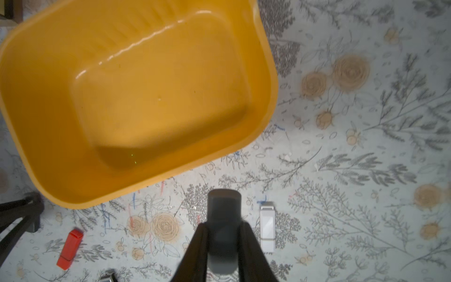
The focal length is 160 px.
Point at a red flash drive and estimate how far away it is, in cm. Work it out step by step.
Location: (69, 246)
Edges: (61, 268), (78, 228)
Apparent span = sqrt((78 - 61)^2 + (268 - 228)^2) = 43 px
True span ≈ 5.9 cm
Depth = focal length * true span / apparent span = 160 * 5.9 / 43 = 22.0 cm
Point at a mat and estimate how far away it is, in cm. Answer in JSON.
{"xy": [342, 195], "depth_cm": 19.0}
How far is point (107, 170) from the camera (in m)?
0.209
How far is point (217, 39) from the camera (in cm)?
18.3
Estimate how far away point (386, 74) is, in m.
0.175
